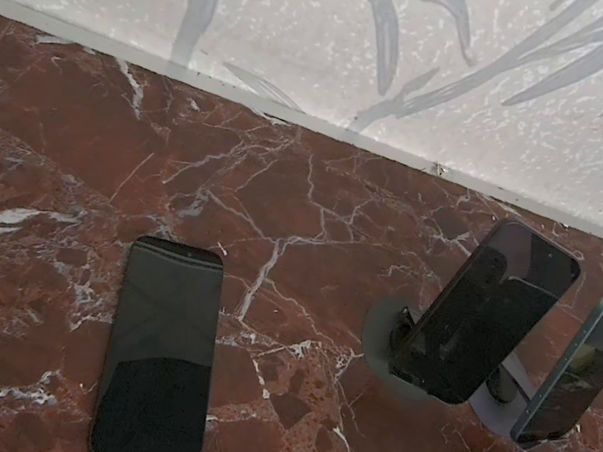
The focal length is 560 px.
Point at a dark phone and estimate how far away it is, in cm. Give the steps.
Position in the image: (150, 414)
Endpoints: (109, 344), (212, 365)
Span in pixels = sqrt((212 - 109)^2 + (365 - 344)^2) = 105 px
Real span: about 7.0 cm
Depth = focal length * real span / span in pixels = 560 * 7.0 / 105 = 37.3 cm
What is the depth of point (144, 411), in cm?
35.9
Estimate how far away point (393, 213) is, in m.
0.573
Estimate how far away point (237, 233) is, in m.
0.472
